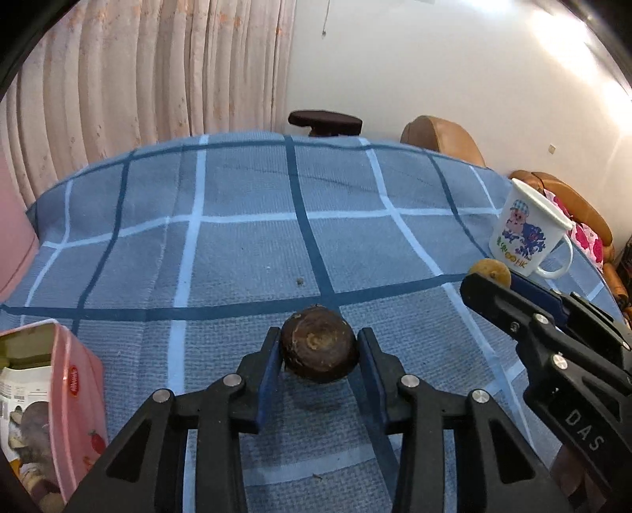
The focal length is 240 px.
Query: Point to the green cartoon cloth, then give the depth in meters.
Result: This image doesn't seem to have a green cartoon cloth in it.
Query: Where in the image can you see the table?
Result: (245, 244)
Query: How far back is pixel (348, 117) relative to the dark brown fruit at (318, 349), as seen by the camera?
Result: 1.67 metres
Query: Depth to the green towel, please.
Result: I'd need a view that shows the green towel, and this one doesn't.
